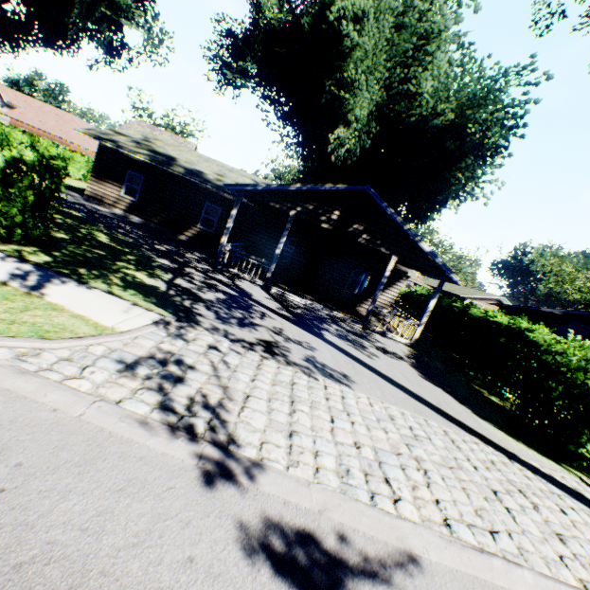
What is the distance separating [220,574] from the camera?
2.31 metres

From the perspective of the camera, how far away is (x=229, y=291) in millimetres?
10964

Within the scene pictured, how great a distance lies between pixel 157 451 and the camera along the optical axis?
3.15m

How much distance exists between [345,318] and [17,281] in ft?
37.8

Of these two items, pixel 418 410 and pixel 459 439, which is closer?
pixel 459 439

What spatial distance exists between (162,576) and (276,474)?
4.92 feet

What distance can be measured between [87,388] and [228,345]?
300 cm

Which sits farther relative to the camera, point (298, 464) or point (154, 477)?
point (298, 464)

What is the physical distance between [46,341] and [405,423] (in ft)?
20.4

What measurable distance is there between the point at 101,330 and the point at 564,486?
9.37 m

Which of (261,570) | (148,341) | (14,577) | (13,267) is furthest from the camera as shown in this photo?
(13,267)

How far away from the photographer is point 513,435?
814 cm

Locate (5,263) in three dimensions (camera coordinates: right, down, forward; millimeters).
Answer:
(-5482, -588, 5737)

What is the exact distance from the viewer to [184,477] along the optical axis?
2.98 metres

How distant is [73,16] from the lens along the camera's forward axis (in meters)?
19.2

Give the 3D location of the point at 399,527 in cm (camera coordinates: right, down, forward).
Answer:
(118, 264, 344)

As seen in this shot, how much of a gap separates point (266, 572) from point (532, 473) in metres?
6.48

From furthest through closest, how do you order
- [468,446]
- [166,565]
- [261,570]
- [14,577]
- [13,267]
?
[468,446]
[13,267]
[261,570]
[166,565]
[14,577]

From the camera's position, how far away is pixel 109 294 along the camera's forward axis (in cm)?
628

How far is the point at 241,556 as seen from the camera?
8.17 ft

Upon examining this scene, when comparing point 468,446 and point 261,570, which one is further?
point 468,446

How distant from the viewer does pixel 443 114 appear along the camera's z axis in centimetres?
1921

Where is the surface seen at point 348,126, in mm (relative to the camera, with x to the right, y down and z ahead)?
(3909, -12216, 21968)
